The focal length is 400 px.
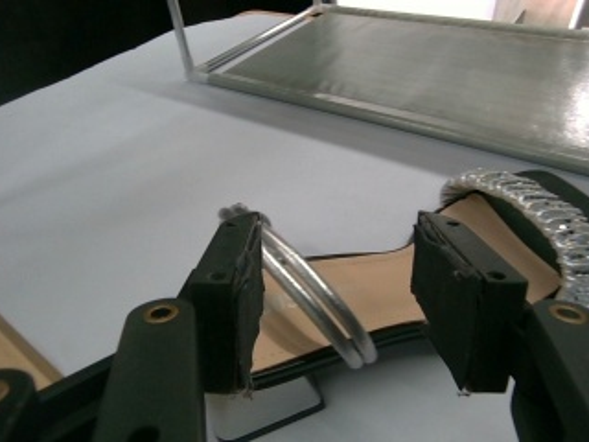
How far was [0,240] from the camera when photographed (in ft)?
0.954

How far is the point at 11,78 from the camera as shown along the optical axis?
3.587 ft

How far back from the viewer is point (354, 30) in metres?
0.504

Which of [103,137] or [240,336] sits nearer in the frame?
[240,336]

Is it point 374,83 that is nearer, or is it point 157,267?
point 157,267

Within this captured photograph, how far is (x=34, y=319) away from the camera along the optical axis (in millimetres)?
237

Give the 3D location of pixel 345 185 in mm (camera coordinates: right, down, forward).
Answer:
(37, -26, 293)

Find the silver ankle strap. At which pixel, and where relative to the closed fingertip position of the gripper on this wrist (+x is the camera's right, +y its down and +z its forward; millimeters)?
[311,295], offset (-6, 19, 24)

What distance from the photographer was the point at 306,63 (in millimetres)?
447

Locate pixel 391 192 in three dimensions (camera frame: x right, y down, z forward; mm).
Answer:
(69, -20, 282)

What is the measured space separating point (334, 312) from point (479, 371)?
2.53 inches

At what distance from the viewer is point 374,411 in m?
0.179

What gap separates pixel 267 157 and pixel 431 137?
13.5cm

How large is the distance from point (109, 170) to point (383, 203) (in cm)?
22.8

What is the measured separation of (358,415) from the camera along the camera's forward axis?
17.9cm

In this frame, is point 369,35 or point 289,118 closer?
point 289,118

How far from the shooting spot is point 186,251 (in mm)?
262

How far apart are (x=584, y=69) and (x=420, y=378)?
365mm
